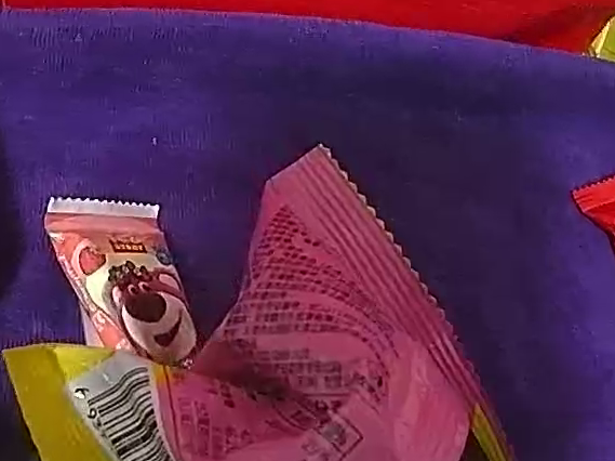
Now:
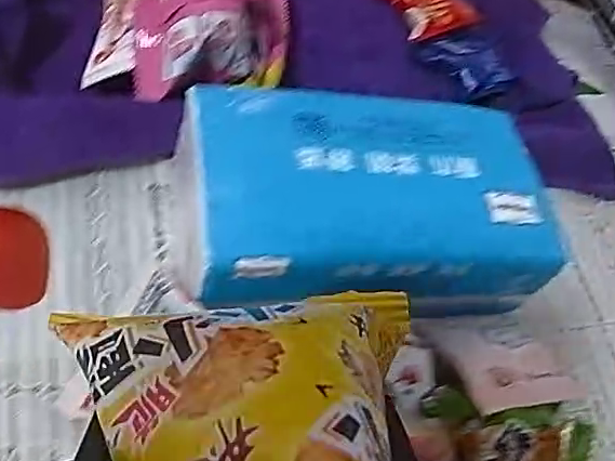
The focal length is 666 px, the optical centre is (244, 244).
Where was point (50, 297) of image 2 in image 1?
out of view
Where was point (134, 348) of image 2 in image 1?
moved
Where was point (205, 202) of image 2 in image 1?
out of view
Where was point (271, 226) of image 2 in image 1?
out of view
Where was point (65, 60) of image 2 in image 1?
out of view
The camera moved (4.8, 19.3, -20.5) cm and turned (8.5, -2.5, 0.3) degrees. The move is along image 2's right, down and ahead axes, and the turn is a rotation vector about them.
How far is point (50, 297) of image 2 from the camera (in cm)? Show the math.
Match in image 1: out of view, so can't triangulate
Depth ≈ 26.6 cm
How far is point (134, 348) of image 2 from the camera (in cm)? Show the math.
Match in image 1: it moved, so can't triangulate
Depth ≈ 10.9 cm
